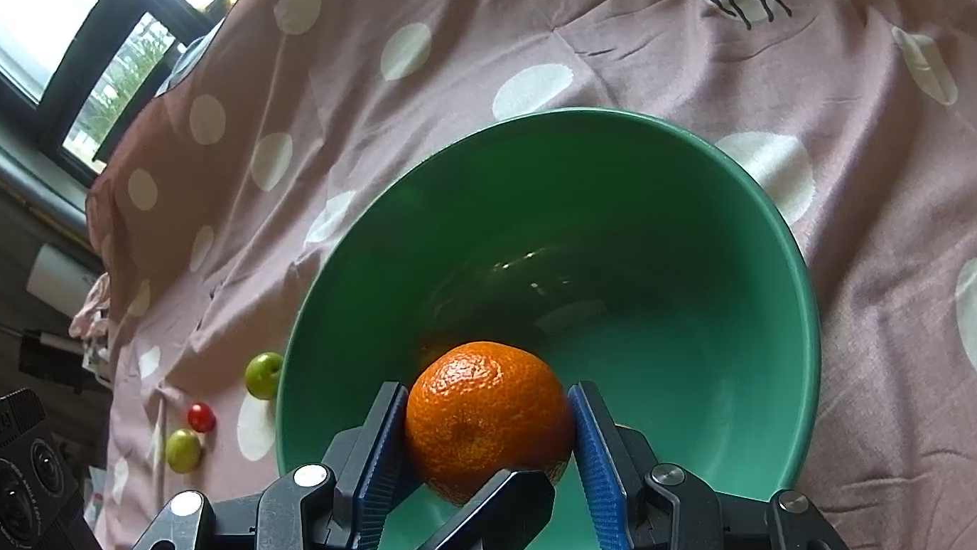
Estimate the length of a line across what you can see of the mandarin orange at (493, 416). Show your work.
Physical size ≈ 4.1 cm
Opposite edges: (406, 437), (567, 399)
Size in the image = √((567 − 406)² + (437 − 399)²) = 165 px
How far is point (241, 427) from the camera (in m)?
0.312
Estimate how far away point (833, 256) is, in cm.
15.8
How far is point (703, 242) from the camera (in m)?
0.154
